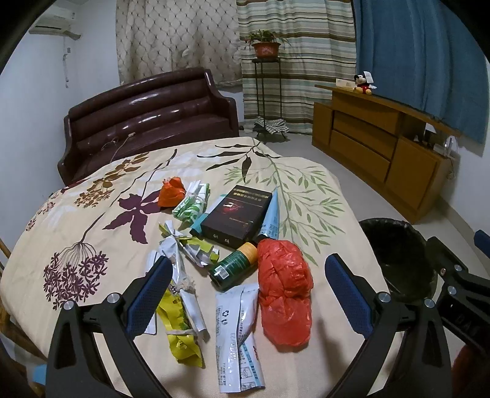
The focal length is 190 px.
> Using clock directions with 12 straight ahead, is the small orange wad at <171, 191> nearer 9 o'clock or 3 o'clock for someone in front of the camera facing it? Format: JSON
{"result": "3 o'clock"}
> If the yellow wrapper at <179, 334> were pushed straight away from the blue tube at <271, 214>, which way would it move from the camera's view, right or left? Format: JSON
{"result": "left"}
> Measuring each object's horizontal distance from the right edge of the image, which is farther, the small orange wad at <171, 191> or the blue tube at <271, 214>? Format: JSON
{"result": "the small orange wad"}
